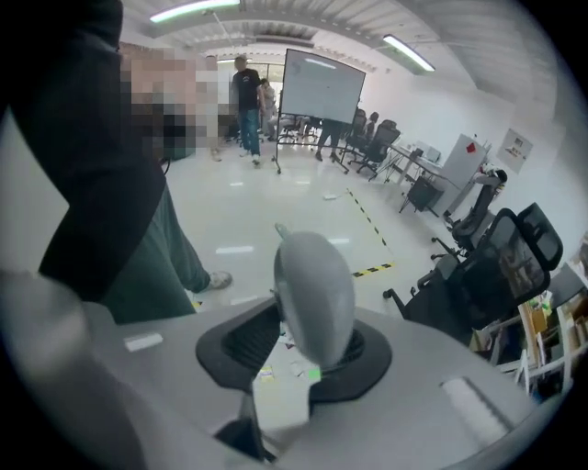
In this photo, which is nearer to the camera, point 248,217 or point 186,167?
point 248,217

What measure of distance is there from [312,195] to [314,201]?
0.386 ft

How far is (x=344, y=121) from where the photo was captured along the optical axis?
6.082ft

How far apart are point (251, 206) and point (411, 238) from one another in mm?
1995

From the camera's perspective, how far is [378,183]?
2336 millimetres

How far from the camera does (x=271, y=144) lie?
3.069 m

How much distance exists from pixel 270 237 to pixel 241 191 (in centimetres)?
84.3

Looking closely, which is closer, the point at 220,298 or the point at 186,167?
the point at 220,298

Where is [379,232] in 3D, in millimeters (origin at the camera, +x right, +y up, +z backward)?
(965, -2, -1446)

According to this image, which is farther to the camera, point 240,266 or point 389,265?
point 389,265

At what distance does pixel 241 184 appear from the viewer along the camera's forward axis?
1.769 m

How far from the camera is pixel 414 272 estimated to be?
3.731 feet

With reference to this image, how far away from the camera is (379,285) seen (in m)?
1.026

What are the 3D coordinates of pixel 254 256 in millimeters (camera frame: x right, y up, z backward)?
(-339, -196, -1095)

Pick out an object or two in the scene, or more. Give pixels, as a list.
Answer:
- grey rounded handle (315, 294)

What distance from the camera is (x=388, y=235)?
143.6 cm

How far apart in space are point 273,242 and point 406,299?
4.231 feet

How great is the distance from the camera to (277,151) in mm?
2025
